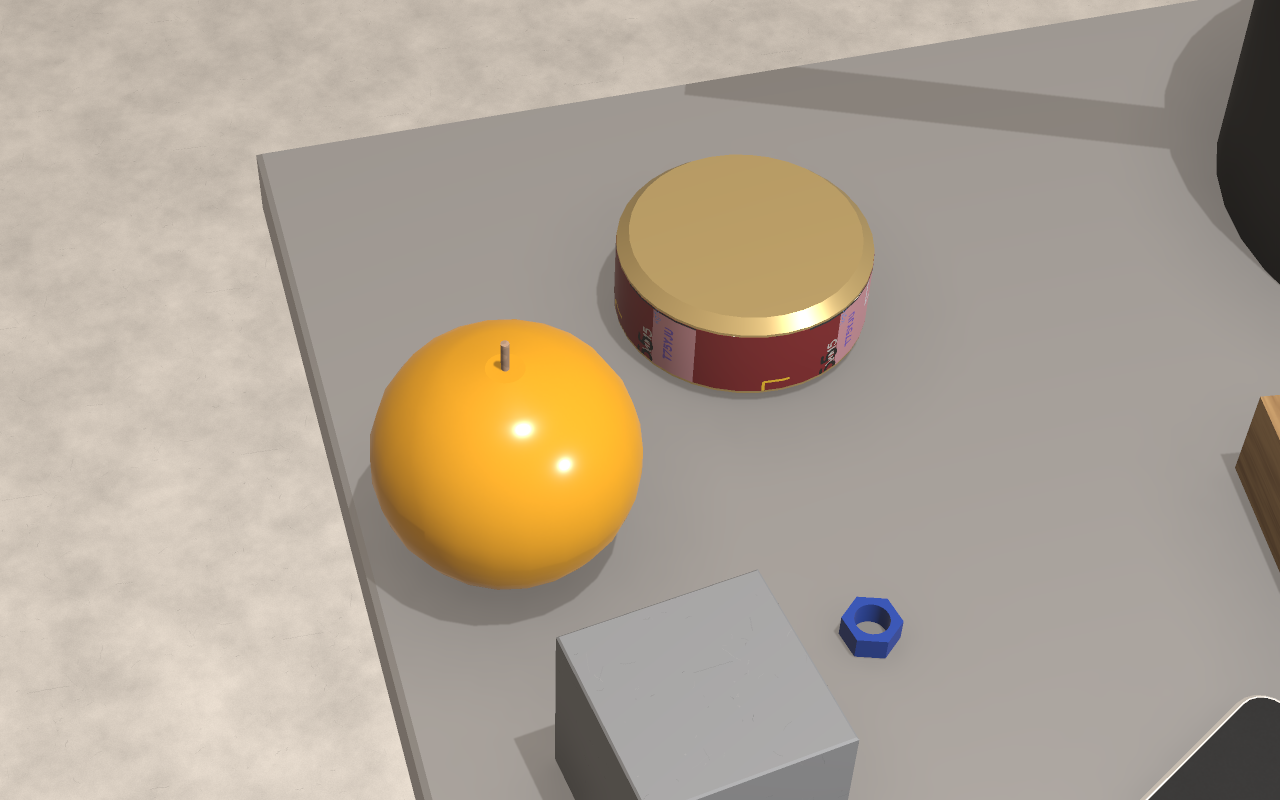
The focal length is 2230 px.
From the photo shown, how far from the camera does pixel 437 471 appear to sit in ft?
2.053

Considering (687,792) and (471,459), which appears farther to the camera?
(471,459)

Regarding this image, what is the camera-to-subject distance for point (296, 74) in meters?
2.263

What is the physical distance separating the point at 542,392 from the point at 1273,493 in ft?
0.761

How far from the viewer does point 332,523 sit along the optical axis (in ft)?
6.158

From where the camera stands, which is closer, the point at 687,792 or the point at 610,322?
the point at 687,792

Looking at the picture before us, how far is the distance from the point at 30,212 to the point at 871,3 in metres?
0.895

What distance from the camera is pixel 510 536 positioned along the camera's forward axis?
2.064ft

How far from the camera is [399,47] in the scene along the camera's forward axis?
229.7cm

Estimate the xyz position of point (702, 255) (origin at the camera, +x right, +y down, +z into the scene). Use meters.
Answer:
(0.020, -0.047, 0.724)

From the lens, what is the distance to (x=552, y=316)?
0.752 meters

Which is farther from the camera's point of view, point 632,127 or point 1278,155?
point 632,127

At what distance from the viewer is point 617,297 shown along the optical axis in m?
0.741

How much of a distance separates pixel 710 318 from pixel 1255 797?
0.219 metres

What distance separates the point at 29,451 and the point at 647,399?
4.274ft

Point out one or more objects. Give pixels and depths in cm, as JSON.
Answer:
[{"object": "can", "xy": [742, 273], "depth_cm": 71.9}]

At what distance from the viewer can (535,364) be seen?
636 mm

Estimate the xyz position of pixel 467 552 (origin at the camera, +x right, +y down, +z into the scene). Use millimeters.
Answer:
(-49, 43, 634)
